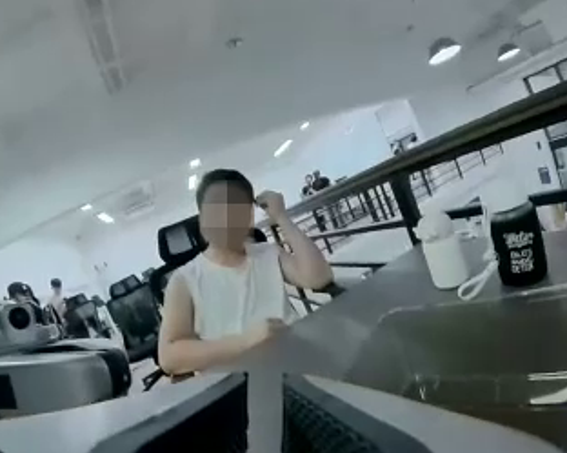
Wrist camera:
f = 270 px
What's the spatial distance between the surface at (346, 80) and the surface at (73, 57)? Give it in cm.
It comes to 364 centimeters.
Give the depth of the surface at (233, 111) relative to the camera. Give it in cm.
I'd estimate 364 centimeters.
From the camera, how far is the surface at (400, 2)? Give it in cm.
That's 334 centimeters.
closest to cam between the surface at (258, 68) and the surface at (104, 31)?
The surface at (104, 31).
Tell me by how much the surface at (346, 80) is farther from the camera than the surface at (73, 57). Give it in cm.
176 centimeters more distance.
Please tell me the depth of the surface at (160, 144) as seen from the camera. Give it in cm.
347 centimeters or so.
